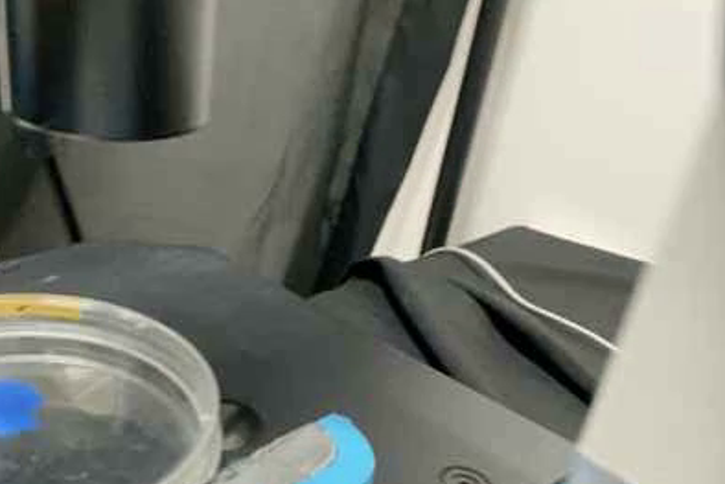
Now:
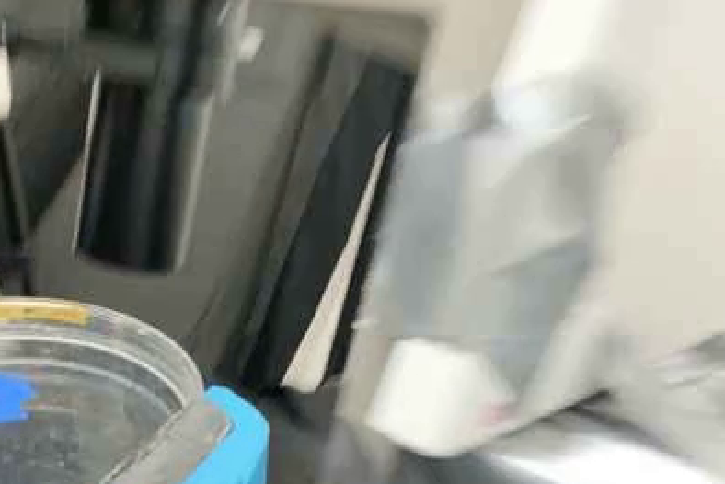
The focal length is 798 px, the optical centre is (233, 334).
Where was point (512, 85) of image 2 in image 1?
out of view
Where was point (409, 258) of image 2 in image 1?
out of view
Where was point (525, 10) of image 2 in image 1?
out of view
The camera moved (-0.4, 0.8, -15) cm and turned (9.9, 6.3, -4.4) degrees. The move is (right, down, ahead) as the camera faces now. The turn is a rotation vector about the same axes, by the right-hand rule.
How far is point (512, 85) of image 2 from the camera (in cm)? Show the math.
Match in image 1: out of view, so can't triangulate
Estimated depth ≈ 19.1 cm
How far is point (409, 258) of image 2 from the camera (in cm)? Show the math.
Match in image 1: out of view, so can't triangulate
Estimated depth ≈ 20.0 cm
